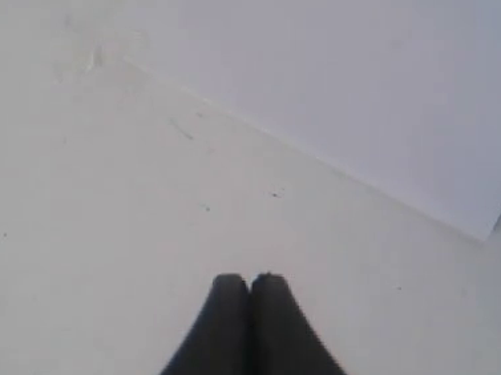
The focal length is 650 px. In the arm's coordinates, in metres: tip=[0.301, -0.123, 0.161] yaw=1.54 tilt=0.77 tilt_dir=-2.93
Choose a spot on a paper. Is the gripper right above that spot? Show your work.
Paper: at (394, 12)
Spot straight below the gripper: (329, 372)
Gap right in the image ≈ 0.037 m
Gap up in the image ≈ 0.158 m
Image right, in the arm's axes = (cos(yaw), sin(yaw)) = (cos(1.54), sin(1.54)) = (0.031, 1.000)
Image up, in the arm's axes = (-sin(yaw), cos(yaw)) = (-1.000, 0.031)
Move = gap right · image right + gap up · image up = 0.037 · (0.031, 1.000) + 0.158 · (-1.000, 0.031) = (-0.157, 0.042) m
Goal = tip + move = (0.301, -0.123) + (-0.157, 0.042) = (0.144, -0.081) m
Length of the move = √((-0.157)² + 0.042²) = 0.163 m
Lined up (within 0.02 m)? 0.163 ≥ 0.02, so no
